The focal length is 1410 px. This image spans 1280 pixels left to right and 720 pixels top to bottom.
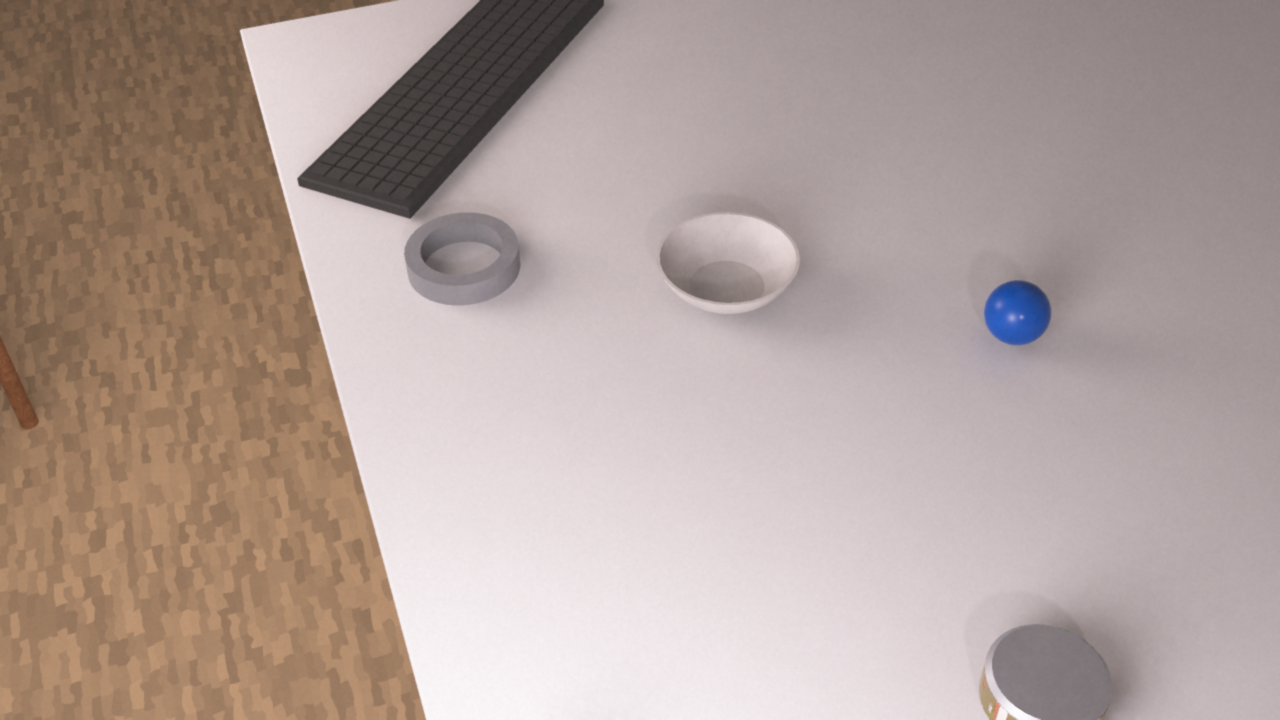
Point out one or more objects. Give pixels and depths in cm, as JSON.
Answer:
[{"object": "ball", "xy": [1017, 312], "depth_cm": 120.0}, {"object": "can", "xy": [1044, 676], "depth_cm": 95.9}]

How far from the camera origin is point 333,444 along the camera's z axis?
2.240 m

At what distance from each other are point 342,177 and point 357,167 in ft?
0.064

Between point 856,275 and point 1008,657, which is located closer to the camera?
point 1008,657

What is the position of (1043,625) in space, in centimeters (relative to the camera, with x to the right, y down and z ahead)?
(28.2, 18.6, 98.9)

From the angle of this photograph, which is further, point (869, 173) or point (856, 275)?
point (869, 173)

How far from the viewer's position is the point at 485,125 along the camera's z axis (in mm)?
1466

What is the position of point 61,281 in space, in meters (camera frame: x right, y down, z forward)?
(-1.035, -0.140, 2.531)

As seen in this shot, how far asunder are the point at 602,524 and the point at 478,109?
1.837ft

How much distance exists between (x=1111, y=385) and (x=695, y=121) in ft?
1.713

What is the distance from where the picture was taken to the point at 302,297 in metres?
2.491

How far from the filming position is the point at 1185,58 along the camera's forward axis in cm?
156.0

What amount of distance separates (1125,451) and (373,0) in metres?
2.458

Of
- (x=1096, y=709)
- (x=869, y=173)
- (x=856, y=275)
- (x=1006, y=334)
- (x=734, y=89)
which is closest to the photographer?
(x=1096, y=709)

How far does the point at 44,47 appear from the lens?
10.135 feet

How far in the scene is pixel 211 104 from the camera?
2.923 meters

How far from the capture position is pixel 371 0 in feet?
10.535

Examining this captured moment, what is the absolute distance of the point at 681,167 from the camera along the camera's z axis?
1.431 metres
